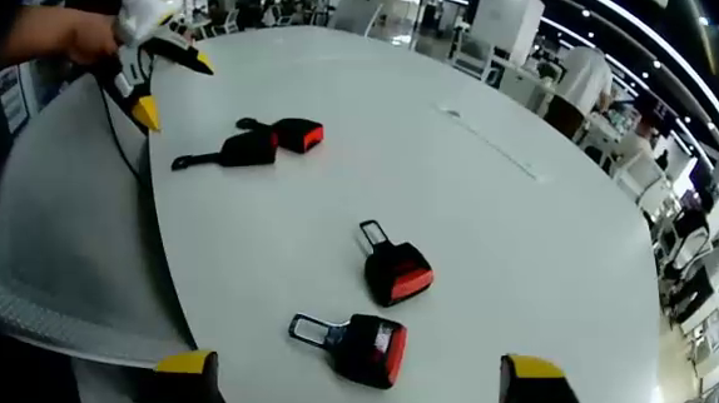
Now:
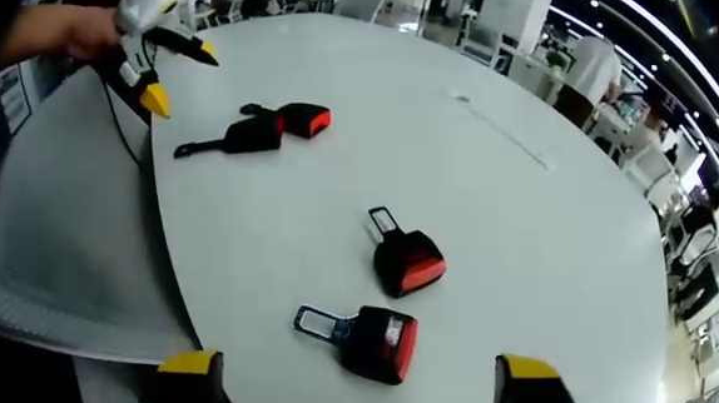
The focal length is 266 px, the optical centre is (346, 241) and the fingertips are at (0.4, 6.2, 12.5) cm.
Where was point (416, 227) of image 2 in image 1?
[405, 239]
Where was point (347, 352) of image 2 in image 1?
[339, 358]
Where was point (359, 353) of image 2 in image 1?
[351, 358]
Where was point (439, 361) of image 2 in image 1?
[429, 366]
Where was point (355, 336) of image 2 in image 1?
[346, 342]
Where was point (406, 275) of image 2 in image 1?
[395, 285]
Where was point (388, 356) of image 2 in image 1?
[379, 361]
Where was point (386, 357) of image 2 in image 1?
[376, 362]
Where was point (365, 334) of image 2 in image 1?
[356, 341]
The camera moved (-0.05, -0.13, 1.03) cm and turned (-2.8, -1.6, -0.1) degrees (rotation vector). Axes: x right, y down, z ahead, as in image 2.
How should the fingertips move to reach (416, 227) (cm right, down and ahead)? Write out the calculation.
In image 1: (405, 239)
Lens distortion: small
Corrected for the turn = (405, 239) rotated by (2.8, 1.6, 0.1) degrees = (413, 226)
Parallax in x = 413 − 416 = -3 px, too small to triangulate
Estimated depth ≈ 26.2 cm
Right of the camera ≈ 7.1 cm
Down from the camera ≈ -1.4 cm
Offset = (right, down, depth) − fingertips = (7.1, -1.4, 26.2) − (0.4, 6.2, 12.5) = (6.7, -7.6, 13.7) cm
Between the fingers? no
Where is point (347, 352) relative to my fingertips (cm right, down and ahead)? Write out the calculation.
In image 1: (339, 358)
Lens distortion: small
Corrected for the turn = (339, 358) rotated by (2.8, 1.6, 0.1) degrees = (346, 343)
Parallax in y = 343 − 352 = -9 px, too small to triangulate
Estimated depth ≈ 17.6 cm
Right of the camera ≈ 0.1 cm
Down from the camera ≈ 7.9 cm
Offset = (right, down, depth) − fingertips = (0.1, 7.9, 17.6) − (0.4, 6.2, 12.5) = (-0.3, 1.7, 5.1) cm
Between the fingers? no
